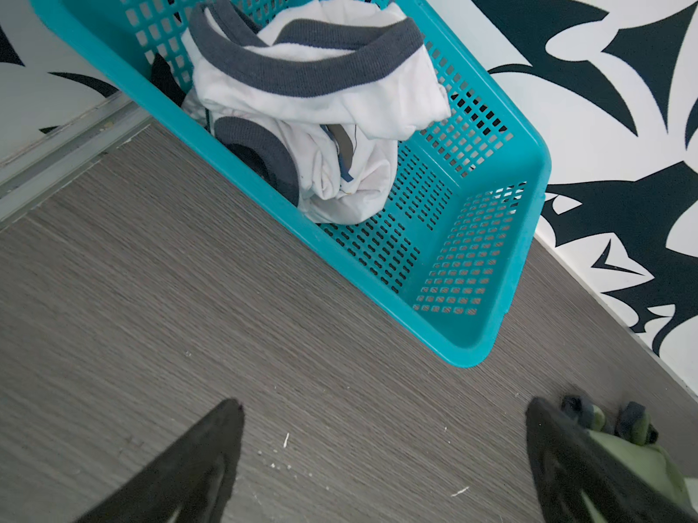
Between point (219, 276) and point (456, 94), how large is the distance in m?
0.304

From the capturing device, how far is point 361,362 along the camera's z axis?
0.951ft

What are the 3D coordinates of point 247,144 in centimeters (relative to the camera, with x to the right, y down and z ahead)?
(-6.9, -7.6, 20.8)

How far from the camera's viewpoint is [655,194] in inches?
13.16

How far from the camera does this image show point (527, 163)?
320 millimetres

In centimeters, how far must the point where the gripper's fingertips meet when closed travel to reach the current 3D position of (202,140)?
17.7

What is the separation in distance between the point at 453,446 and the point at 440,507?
0.171 ft

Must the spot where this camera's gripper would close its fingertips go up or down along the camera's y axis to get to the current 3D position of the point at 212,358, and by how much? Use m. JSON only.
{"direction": "down", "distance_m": 0.025}

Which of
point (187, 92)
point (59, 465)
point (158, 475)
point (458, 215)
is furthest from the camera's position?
point (458, 215)

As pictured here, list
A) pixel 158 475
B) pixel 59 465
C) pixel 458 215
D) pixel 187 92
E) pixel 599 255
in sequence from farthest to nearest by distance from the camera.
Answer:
pixel 599 255, pixel 458 215, pixel 187 92, pixel 59 465, pixel 158 475

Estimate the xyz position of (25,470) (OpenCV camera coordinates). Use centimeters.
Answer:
(-19.6, 12.0, 20.0)

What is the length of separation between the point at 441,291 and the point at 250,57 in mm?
241

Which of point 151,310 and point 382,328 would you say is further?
point 382,328

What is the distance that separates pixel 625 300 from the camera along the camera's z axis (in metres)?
0.467

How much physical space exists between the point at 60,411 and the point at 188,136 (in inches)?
7.42

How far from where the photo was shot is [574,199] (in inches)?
15.42

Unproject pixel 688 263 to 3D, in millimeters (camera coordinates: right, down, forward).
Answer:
(477, 2, 369)

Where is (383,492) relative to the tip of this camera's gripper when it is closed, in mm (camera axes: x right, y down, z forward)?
(24, 149, 173)

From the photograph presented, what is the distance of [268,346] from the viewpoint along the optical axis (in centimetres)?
26.3

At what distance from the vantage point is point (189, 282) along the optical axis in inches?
10.02

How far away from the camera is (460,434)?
0.310m

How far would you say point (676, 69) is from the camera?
250 millimetres

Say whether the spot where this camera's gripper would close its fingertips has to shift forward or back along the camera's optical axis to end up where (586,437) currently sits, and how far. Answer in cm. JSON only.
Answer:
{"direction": "back", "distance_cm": 2.5}

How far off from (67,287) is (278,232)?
0.152 m

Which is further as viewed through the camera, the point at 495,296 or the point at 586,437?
the point at 495,296

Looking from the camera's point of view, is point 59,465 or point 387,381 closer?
point 59,465

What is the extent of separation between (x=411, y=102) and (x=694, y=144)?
341mm
